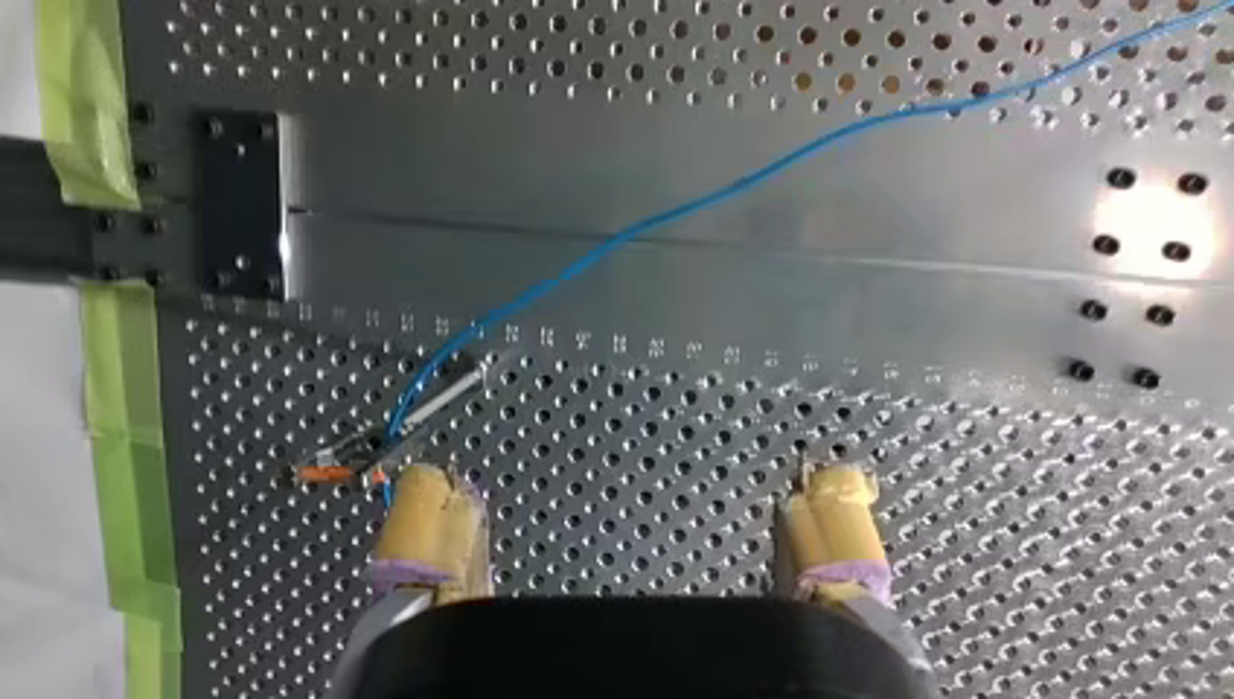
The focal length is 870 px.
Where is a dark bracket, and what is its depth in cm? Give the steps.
Location: (237, 202)
Edge pixels: (235, 111), (242, 294)
Span in pixels = √((242 - 235)² + (294 - 111)²) = 183 px
True span ≈ 9.8 cm
Distance from the camera = focal length × true span / span in pixels = 870 × 9.8 / 183 = 46.6 cm
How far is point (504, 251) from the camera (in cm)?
46.4
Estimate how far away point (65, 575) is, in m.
0.573
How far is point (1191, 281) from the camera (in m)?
0.408
